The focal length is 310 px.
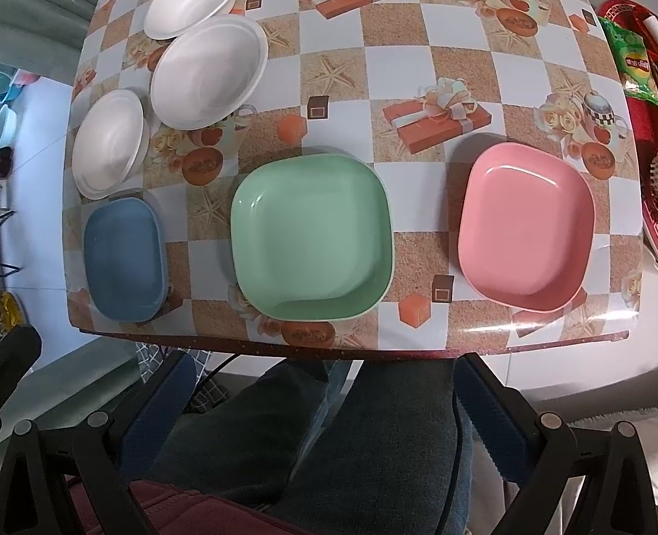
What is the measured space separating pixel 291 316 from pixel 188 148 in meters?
0.215

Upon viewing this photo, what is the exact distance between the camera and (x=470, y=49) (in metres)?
0.237

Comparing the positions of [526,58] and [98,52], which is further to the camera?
[98,52]

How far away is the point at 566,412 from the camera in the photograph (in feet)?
2.632

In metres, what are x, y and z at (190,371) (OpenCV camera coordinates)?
(-0.048, 0.036, 0.097)

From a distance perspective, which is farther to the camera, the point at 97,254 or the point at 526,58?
the point at 97,254

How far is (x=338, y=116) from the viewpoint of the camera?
27.1 cm

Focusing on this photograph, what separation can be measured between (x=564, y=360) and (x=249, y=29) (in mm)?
1184

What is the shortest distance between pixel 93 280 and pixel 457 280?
427 millimetres

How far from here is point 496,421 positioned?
0.073 metres

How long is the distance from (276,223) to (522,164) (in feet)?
0.817

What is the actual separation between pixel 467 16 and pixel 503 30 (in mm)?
43

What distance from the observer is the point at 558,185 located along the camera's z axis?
0.786ft

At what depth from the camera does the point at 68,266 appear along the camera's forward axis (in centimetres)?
35.5

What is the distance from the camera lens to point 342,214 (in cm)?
27.7

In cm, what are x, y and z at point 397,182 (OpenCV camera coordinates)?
(6.3, -7.7, 27.1)

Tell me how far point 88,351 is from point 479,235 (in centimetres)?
110.1

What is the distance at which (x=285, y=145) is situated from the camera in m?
0.283

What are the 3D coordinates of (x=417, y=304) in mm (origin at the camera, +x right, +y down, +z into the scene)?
(83, 35, 281)

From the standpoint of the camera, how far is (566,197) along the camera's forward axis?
0.240m
